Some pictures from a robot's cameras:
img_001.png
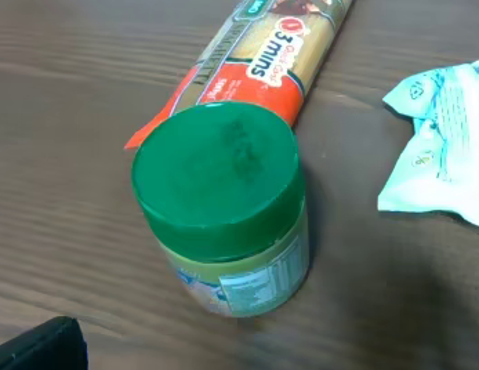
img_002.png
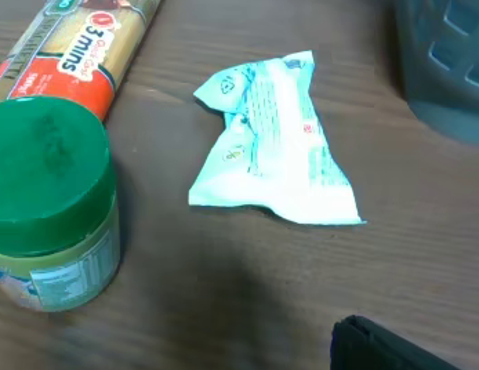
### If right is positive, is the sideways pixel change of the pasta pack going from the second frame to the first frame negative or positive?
Positive

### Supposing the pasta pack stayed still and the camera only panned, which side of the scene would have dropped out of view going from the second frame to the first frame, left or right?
Right

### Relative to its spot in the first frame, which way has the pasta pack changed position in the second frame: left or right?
Left

